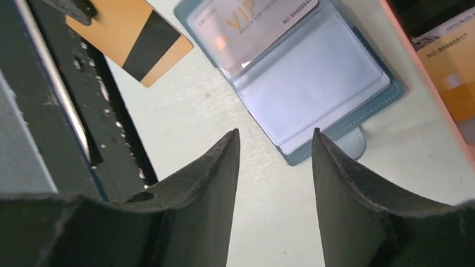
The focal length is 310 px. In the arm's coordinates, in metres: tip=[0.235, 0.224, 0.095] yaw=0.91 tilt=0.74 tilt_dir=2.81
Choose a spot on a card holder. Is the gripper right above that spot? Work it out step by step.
Card holder: pixel (311, 81)
Spot straight below the gripper: (306, 104)
Gap right in the picture ≈ 0.004 m
Gap up in the picture ≈ 0.018 m
Picture right, in the arm's axes = (cos(yaw), sin(yaw)) = (cos(0.91), sin(0.91)) = (0.614, 0.790)
Picture up, in the arm's axes = (-sin(yaw), cos(yaw)) = (-0.790, 0.614)
Move = gap right · picture right + gap up · picture up = 0.004 · (0.614, 0.790) + 0.018 · (-0.790, 0.614) = (-0.012, 0.014) m
Goal = tip + move = (0.235, 0.224) + (-0.012, 0.014) = (0.223, 0.238) m
Length of the move = √((-0.012)² + 0.014²) = 0.018 m
Lined up (within 0.02 m)? 0.018 < 0.02, so yes
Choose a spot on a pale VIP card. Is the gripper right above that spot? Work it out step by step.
Pale VIP card: pixel (263, 1)
Spot straight below the gripper: (306, 104)
Gap right in the picture ≈ -0.031 m
Gap up in the picture ≈ 0.074 m
Picture right, in the arm's axes = (cos(yaw), sin(yaw)) = (cos(0.91), sin(0.91)) = (0.614, 0.790)
Picture up, in the arm's axes = (-sin(yaw), cos(yaw)) = (-0.790, 0.614)
Move = gap right · picture right + gap up · picture up = -0.031 · (0.614, 0.790) + 0.074 · (-0.790, 0.614) = (-0.077, 0.021) m
Goal = tip + move = (0.235, 0.224) + (-0.077, 0.021) = (0.158, 0.245) m
Length of the move = √((-0.077)² + 0.021²) = 0.080 m
Lined up (within 0.02 m)? 0.080 ≥ 0.02, so no
